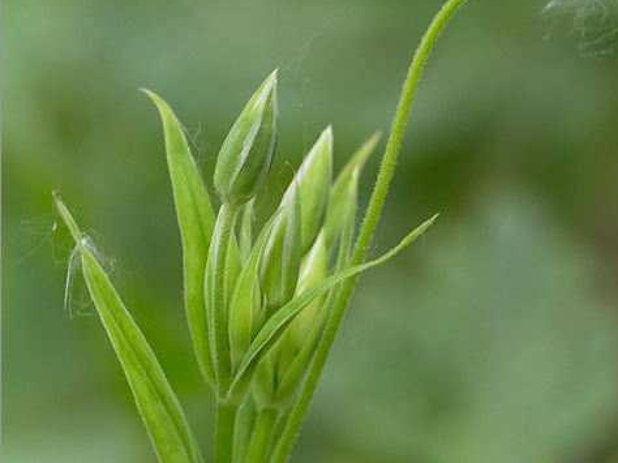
Tell me the distance between the camera and the green flower bud cluster at x=274, y=261. Answer: about 12.0 centimeters
Depth to the green stem at x=367, y=227, please. Answer: about 11.5 centimeters
Say the depth of the spot at x=236, y=279. Answer: about 12.2 centimeters
In the actual world, the green flower bud cluster at x=274, y=261 is how far from the green stem at x=367, y=227? Answer: about 0.9 centimeters
